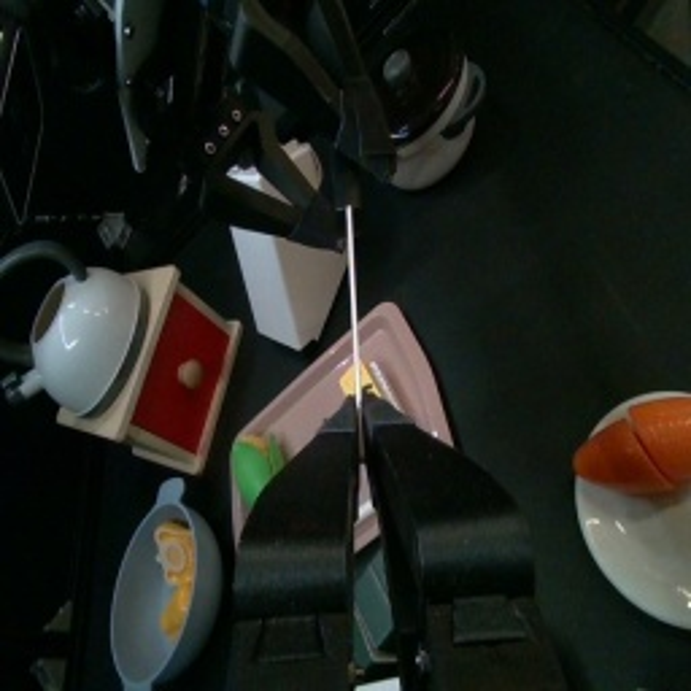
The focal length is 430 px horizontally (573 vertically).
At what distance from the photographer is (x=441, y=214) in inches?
17.00

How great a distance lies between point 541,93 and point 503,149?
5.6 centimetres

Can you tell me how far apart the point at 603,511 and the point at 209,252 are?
0.58 m

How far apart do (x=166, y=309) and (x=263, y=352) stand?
11.6 cm

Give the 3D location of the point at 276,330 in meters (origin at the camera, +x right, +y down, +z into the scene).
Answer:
(-0.078, -0.015, 0.468)

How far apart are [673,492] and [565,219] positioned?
0.18 meters

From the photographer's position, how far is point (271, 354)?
497 millimetres

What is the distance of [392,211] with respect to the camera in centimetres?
47.1

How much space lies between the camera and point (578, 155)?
37.0 cm

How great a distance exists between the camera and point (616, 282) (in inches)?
12.50

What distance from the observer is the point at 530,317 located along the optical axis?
13.60 inches

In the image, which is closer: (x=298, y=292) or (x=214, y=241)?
(x=298, y=292)

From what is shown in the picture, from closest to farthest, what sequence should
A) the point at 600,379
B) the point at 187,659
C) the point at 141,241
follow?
the point at 600,379 < the point at 187,659 < the point at 141,241

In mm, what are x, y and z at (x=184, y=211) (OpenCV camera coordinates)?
(-278, -176, 724)

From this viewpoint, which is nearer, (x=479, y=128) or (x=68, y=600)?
(x=479, y=128)

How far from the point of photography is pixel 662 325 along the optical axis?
0.29m

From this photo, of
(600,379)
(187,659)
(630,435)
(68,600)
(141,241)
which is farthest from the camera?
(141,241)

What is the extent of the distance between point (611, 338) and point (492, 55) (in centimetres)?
29.3

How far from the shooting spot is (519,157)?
403mm

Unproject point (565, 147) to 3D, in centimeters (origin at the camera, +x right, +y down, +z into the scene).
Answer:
(19.8, -13.7, 38.0)

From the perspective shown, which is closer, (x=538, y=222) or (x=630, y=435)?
(x=630, y=435)

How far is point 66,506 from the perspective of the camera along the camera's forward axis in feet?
1.99

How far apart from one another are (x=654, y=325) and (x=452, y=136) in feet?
0.70
